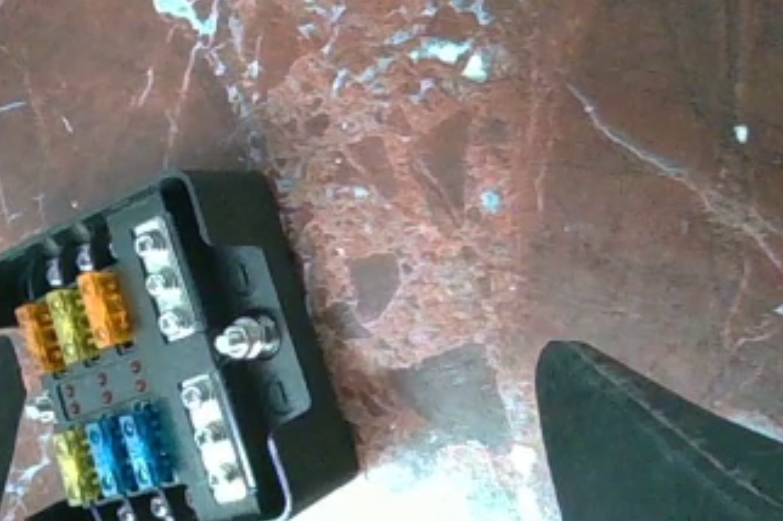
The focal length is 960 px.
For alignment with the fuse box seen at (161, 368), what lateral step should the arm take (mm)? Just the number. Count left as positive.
24
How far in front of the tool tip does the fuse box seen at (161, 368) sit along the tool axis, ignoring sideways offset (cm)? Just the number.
4.5
